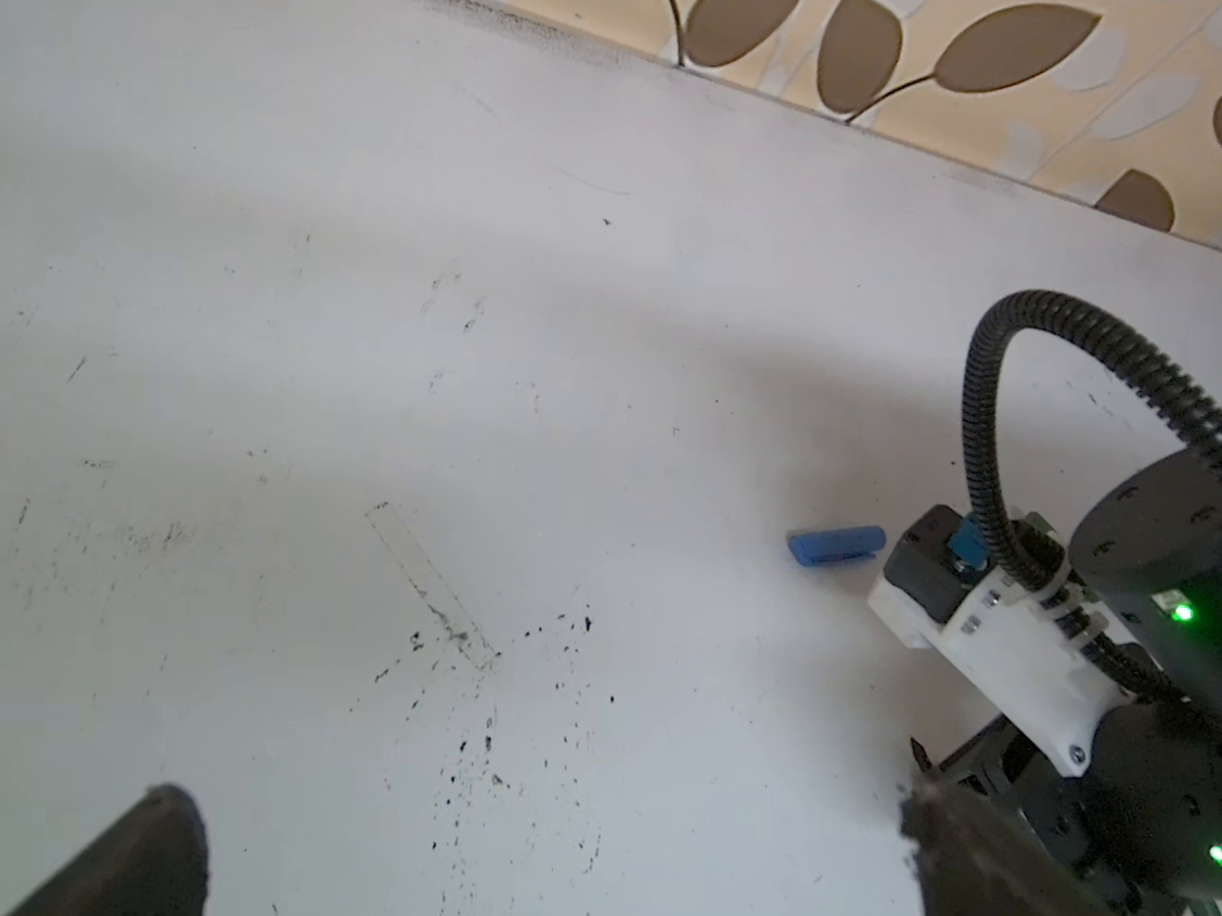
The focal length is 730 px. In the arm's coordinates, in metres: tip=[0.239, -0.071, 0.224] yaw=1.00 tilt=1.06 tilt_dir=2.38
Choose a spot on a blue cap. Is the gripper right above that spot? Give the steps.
Blue cap: pixel (838, 545)
Going straight down, the gripper lands at: (370, 884)
Gap right in the picture ≈ 0.227 m
Gap up in the picture ≈ 0.146 m
Picture right, in the arm's axes = (cos(yaw), sin(yaw)) = (cos(1.00), sin(1.00)) = (0.540, 0.841)
Picture up, in the arm's axes = (-sin(yaw), cos(yaw)) = (-0.841, 0.540)
Move = gap right * picture right + gap up * picture up = 0.227 * (0.540, 0.841) + 0.146 * (-0.841, 0.540) = (0.000, 0.270) m
Goal = tip + move = (0.239, -0.071) + (0.000, 0.270) = (0.239, 0.199) m
Distance to move = sqrt(0.000^2 + 0.270^2) = 0.270 m
Lined up (within 0.02 m)? 0.270 >= 0.02, so no
